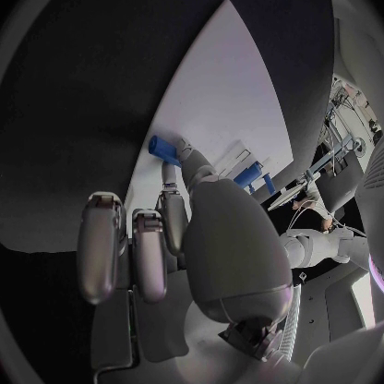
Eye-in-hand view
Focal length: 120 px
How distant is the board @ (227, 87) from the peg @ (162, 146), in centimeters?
7.3 centimetres
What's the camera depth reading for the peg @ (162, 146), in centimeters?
10.8 centimetres
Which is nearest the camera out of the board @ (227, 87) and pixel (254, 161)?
the board @ (227, 87)
